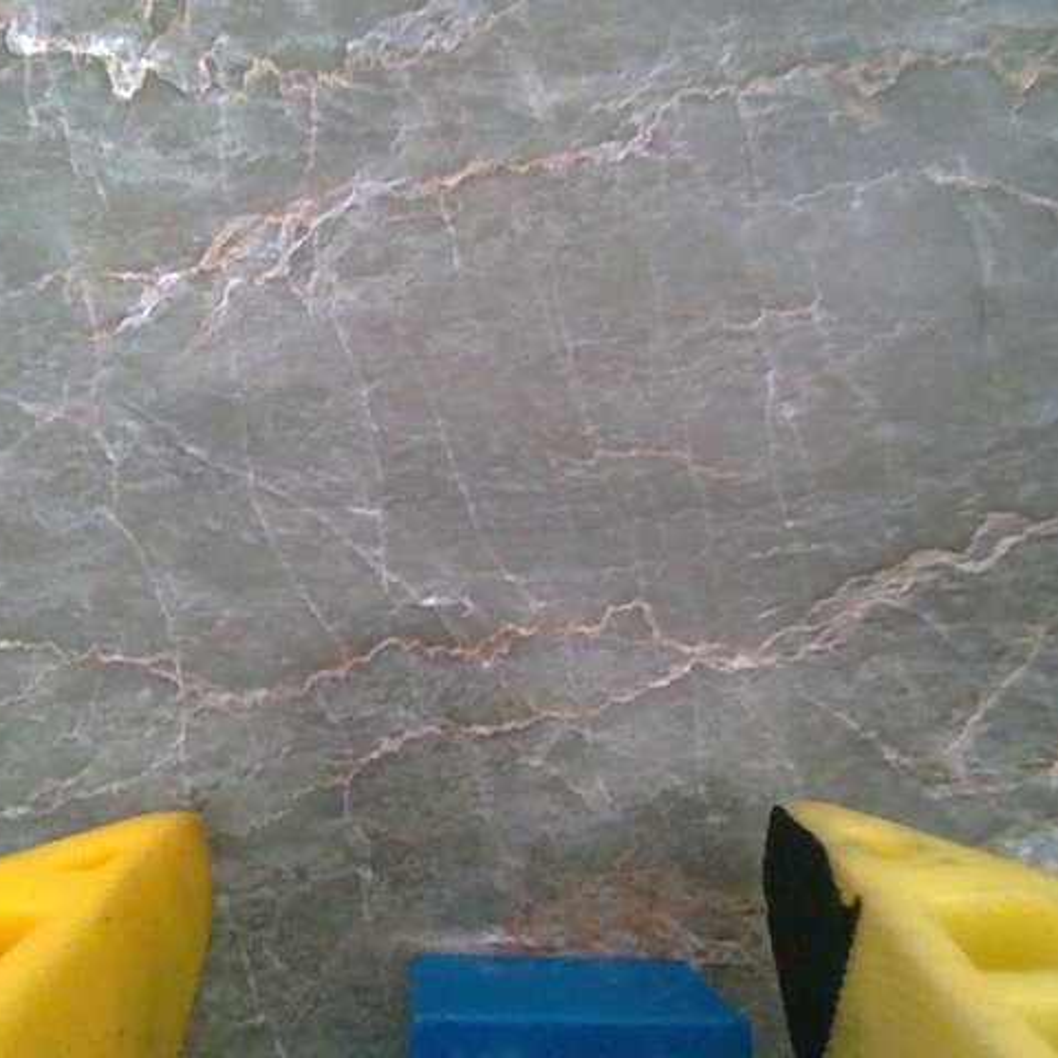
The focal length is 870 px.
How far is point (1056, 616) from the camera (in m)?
0.109
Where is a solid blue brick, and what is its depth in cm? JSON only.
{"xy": [477, 1003], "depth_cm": 8.1}
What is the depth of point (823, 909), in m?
0.077
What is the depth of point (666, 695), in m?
0.103
